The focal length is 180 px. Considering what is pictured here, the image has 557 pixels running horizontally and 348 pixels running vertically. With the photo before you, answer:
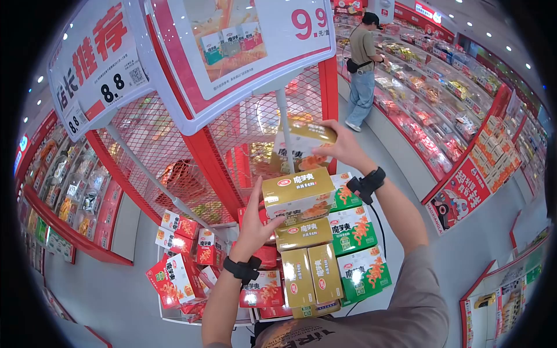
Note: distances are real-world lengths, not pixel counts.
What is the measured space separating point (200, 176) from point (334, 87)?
0.539 m

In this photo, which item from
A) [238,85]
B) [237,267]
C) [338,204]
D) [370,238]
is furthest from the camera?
[338,204]

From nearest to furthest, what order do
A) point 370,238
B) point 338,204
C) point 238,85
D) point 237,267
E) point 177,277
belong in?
point 238,85 < point 237,267 < point 177,277 < point 370,238 < point 338,204

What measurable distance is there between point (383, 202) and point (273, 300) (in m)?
0.435

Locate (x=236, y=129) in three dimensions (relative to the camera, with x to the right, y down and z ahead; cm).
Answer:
(-12.5, -11.6, 41.2)

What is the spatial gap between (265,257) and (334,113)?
1.489 ft

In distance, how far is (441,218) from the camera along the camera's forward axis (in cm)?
115.6

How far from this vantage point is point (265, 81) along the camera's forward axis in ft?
0.652

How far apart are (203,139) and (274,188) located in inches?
8.70

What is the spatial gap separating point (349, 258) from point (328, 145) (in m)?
0.301

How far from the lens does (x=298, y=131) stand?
14.30 inches

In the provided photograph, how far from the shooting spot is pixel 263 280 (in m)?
0.501

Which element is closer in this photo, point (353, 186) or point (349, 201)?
point (353, 186)

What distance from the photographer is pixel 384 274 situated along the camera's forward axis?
1.245 feet

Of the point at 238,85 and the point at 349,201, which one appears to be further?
the point at 349,201

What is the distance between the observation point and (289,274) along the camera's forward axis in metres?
0.353

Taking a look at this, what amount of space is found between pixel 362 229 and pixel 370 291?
0.185 metres

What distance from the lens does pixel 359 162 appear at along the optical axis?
347 mm

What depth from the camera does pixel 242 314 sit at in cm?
57.6

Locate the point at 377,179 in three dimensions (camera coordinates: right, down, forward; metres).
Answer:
(0.185, 0.003, 0.330)

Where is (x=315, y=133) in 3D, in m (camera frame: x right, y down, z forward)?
(0.060, -0.094, 0.373)

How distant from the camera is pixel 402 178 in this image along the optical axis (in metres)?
1.569
